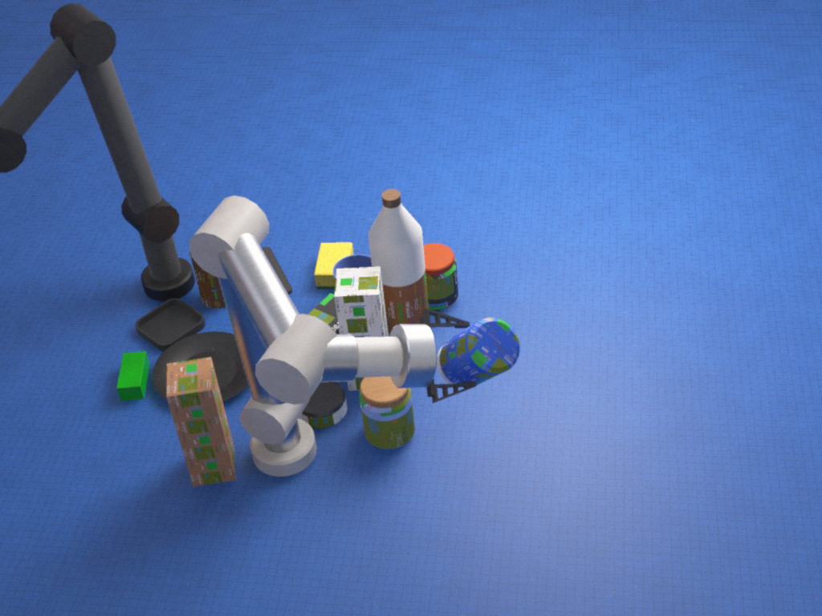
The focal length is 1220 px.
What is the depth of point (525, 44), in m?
2.85
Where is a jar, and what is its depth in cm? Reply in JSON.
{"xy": [478, 352], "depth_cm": 156.8}
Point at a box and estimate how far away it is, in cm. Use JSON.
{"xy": [201, 421], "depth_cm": 183.1}
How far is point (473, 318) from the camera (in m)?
2.17
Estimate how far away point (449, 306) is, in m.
2.19
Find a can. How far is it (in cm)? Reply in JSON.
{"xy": [325, 406], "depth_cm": 198.6}
